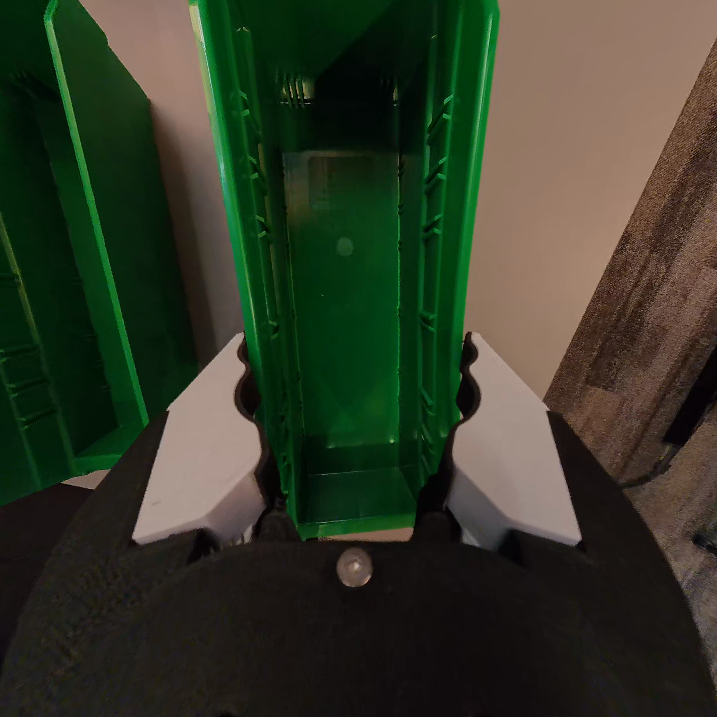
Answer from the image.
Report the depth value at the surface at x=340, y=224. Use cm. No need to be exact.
21 cm
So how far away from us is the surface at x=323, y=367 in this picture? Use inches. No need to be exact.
9 in
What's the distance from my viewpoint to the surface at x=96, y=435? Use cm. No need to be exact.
26 cm
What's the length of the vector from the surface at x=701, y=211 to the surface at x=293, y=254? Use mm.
1441 mm
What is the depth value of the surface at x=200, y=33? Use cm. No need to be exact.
10 cm
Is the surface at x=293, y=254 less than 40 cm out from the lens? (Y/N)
Y
